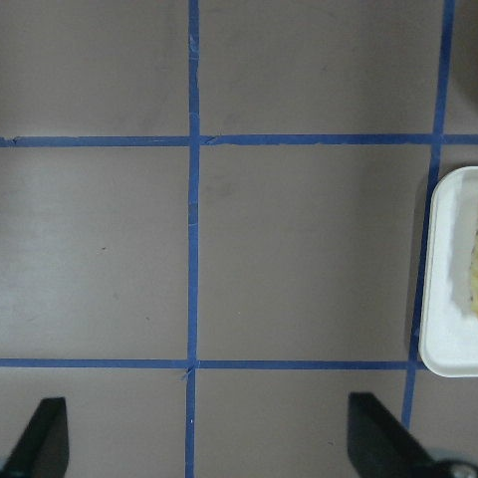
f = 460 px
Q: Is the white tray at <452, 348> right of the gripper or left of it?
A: right
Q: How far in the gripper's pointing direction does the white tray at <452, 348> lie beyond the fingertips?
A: 0.324 m
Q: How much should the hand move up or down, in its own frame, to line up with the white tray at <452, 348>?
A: 0.089 m down
